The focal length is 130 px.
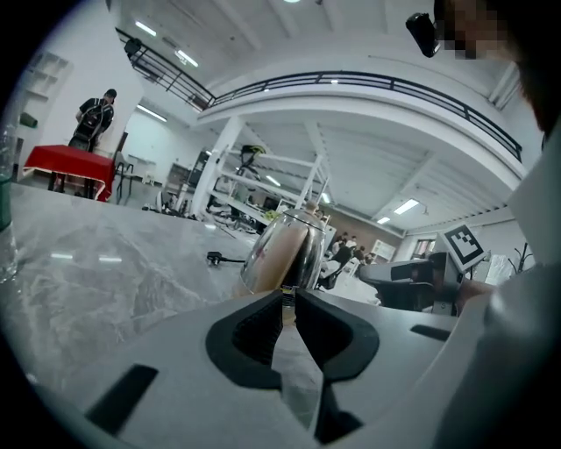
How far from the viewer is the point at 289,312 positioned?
205 millimetres

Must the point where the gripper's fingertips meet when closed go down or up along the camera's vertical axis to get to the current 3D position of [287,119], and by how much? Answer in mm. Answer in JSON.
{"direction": "up", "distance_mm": 1862}

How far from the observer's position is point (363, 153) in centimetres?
225.7

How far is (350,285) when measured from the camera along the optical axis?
360.0 centimetres

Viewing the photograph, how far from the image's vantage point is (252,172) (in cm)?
231.3

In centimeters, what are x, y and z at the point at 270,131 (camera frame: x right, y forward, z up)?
(-40.5, 300.1, 235.6)

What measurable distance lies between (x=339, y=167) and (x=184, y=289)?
382.4 centimetres

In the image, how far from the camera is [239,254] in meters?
0.422

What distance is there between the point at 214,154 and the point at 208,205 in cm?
108.8

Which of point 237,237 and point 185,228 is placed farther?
point 237,237

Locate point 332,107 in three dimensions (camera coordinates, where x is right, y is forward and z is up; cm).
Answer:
(60.9, 136.4, 153.2)

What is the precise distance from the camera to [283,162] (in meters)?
1.813

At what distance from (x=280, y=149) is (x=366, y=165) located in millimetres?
2519

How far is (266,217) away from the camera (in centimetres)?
188.9

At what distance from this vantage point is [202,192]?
7.812ft

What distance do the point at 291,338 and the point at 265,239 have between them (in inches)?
7.03

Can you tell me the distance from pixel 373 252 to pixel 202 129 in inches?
303.99

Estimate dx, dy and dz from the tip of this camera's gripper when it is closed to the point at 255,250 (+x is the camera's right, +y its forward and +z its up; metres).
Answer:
(-0.064, 0.125, 0.005)

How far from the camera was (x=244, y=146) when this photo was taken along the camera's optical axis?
6.551 feet

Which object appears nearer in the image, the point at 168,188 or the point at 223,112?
the point at 223,112

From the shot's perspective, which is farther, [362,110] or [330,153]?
[330,153]

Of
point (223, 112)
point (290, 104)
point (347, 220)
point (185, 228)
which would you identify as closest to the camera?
point (185, 228)

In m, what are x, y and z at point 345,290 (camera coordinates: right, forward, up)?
(1.561, 3.105, -1.760)

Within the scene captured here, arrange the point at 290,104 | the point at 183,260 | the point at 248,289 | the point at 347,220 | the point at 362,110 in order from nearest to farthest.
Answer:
1. the point at 248,289
2. the point at 183,260
3. the point at 362,110
4. the point at 290,104
5. the point at 347,220

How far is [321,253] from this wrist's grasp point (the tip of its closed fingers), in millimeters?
147

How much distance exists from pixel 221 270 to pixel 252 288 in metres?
0.142

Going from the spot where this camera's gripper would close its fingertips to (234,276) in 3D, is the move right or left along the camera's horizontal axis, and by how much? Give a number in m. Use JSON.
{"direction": "left", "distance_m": 0.132}
